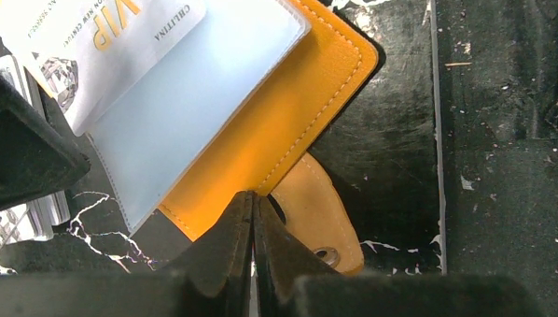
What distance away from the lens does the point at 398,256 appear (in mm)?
136

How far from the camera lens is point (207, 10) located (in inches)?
4.98

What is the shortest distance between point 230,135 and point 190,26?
0.038 meters

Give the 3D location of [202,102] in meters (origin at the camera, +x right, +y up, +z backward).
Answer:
(-0.025, 0.018, -0.131)

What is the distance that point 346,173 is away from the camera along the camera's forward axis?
13.6cm

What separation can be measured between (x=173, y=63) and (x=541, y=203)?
0.123 metres

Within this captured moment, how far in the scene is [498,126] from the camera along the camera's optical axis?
4.91 inches

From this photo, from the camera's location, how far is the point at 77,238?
0.669ft

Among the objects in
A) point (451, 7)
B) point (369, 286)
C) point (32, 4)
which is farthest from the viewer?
point (32, 4)

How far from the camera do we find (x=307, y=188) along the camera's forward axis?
13.7 centimetres

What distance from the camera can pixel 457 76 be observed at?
12.3cm

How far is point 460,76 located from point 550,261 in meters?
0.063

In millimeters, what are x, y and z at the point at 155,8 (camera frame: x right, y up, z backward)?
(-42, 50, -133)

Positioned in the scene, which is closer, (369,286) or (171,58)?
(369,286)

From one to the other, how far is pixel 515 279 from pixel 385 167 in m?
0.055

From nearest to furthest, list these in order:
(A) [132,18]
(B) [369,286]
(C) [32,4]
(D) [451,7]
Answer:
1. (B) [369,286]
2. (D) [451,7]
3. (A) [132,18]
4. (C) [32,4]

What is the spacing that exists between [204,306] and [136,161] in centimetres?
11.3

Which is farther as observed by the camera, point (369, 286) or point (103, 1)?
point (103, 1)

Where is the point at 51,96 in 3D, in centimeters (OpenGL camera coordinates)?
(-9.8, 2.7, -16.8)

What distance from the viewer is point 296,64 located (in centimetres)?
12.8

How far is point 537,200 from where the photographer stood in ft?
0.407

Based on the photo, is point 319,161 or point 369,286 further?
point 319,161

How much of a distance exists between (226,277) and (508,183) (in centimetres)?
9.7
